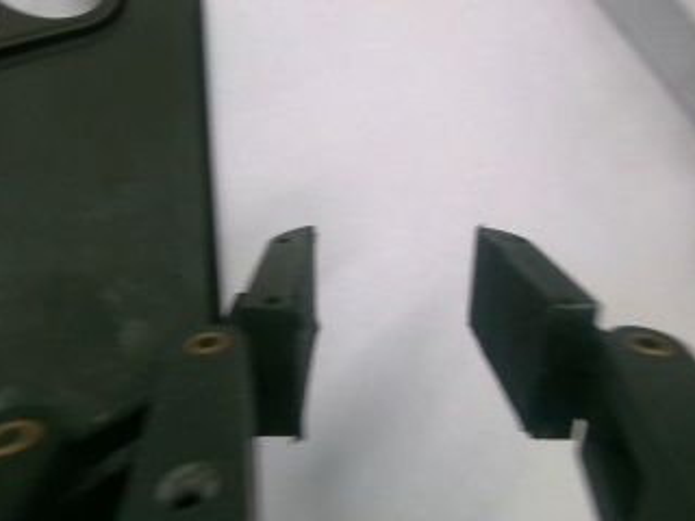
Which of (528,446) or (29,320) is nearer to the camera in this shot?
(29,320)

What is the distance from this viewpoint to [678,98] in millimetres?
275

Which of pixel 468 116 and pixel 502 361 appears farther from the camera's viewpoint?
pixel 468 116

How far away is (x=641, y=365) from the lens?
0.066 meters

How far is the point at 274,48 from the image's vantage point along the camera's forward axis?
0.537ft

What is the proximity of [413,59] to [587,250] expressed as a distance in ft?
0.356

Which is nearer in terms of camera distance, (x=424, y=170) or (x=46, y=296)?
(x=46, y=296)

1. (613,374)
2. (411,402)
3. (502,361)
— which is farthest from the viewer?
(411,402)

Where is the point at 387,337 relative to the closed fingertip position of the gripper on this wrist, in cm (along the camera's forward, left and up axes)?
(3.5, -0.3, -2.2)

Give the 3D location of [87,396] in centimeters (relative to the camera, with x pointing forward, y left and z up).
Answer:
(10.1, 5.6, -2.9)

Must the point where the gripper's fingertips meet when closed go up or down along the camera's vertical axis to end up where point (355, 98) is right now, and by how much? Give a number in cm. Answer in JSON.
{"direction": "up", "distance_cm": 6.1}

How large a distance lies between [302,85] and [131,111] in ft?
0.202

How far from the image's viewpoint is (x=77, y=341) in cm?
10.3

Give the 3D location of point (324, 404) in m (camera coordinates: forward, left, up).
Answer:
(0.132, 0.006, -0.040)

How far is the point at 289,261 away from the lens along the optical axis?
0.304ft

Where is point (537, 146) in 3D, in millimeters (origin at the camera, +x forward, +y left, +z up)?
(208, -84, 50)

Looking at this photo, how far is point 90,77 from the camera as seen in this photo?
0.122 metres

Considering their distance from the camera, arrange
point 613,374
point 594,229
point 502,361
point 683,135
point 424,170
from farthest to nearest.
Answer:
1. point 683,135
2. point 594,229
3. point 424,170
4. point 502,361
5. point 613,374

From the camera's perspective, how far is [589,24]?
25.9cm

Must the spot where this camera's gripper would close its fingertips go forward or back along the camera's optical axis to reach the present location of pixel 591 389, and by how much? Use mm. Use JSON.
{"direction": "back", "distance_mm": 37}

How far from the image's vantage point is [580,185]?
0.694ft

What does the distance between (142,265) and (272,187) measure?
0.049 m

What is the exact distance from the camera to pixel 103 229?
0.367 feet

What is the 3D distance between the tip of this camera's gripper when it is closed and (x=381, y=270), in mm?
42

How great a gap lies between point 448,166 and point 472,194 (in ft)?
0.047

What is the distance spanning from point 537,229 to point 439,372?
79 mm

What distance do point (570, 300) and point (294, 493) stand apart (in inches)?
3.39
